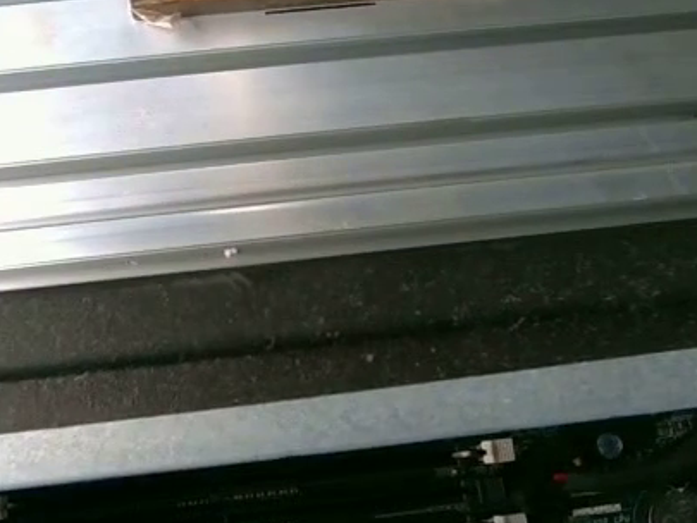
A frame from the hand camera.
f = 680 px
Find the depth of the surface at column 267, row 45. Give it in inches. 10.5 inches
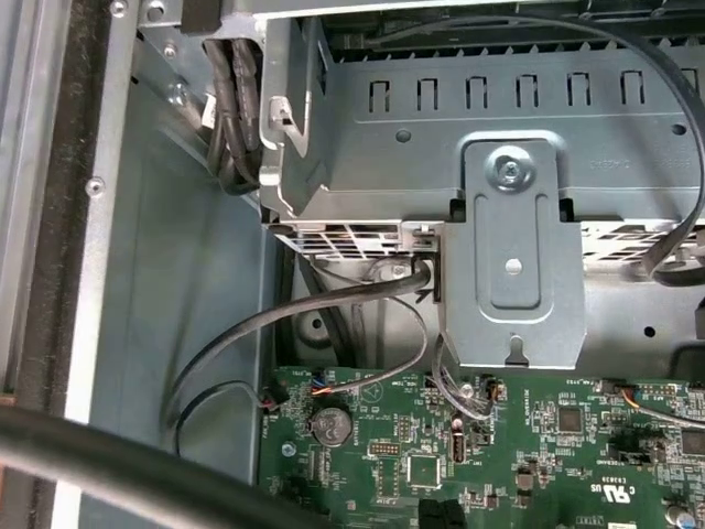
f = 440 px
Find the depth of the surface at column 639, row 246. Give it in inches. 6.9 inches
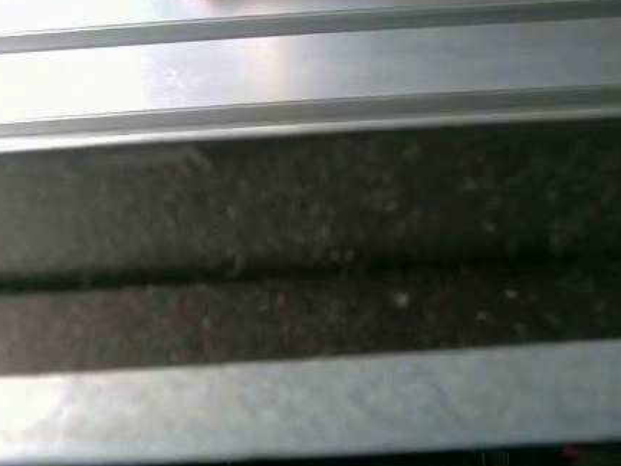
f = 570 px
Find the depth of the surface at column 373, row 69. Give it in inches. 9.0 inches
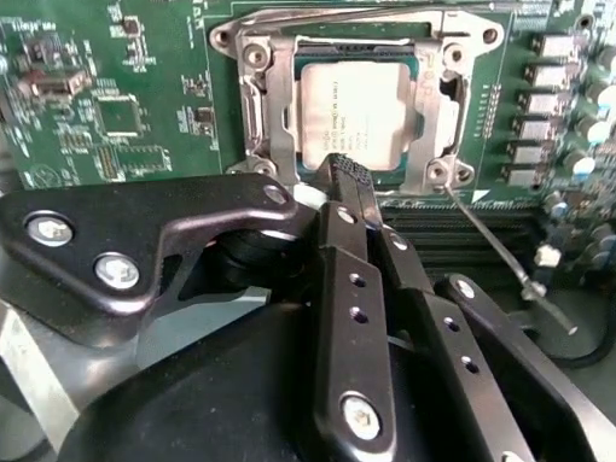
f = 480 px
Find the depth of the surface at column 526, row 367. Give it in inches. 4.0 inches
